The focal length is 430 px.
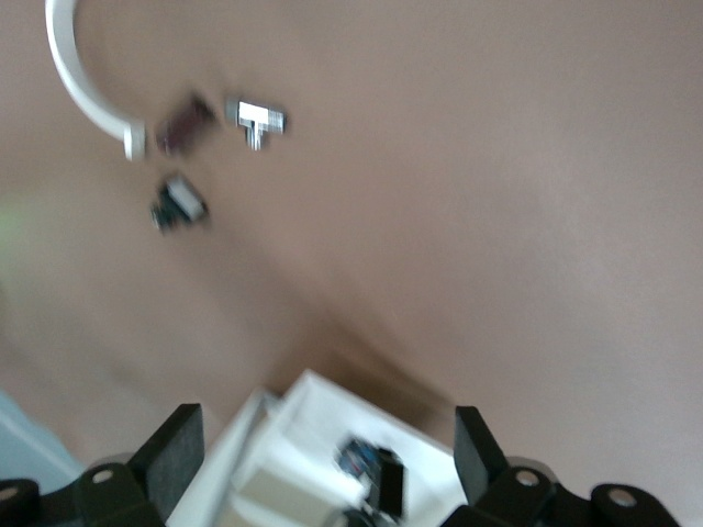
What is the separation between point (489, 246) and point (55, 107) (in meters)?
0.486

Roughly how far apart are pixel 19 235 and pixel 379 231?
46.5 cm

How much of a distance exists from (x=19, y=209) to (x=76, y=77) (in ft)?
0.682

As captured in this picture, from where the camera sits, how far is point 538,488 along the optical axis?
10.1 cm

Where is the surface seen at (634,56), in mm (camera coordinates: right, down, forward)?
(231, -175, 349)

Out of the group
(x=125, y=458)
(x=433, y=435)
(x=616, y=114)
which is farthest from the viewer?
(x=125, y=458)

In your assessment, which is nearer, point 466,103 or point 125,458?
point 466,103

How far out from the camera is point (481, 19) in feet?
1.163

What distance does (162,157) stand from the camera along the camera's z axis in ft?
1.510

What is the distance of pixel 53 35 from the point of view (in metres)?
0.396

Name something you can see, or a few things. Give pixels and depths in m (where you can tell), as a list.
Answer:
- white drawer [313, 412]
- brown counter [494, 220]: 0.435 m

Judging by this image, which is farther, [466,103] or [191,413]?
[466,103]

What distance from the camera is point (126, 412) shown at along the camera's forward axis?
0.678 meters

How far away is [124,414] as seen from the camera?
68.2 cm

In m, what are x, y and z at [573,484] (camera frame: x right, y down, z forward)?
(0.312, 0.309, 0.602)

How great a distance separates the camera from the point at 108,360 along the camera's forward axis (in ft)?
2.060

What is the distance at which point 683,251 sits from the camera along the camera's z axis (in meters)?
0.417

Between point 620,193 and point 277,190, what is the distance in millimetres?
341
